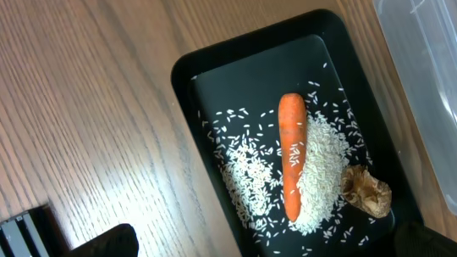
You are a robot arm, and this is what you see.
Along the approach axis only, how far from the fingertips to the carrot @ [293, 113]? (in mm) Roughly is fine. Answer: ~202 millimeters
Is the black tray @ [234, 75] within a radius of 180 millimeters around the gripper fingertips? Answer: no
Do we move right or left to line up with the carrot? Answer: right
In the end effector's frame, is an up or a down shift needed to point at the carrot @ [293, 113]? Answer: down
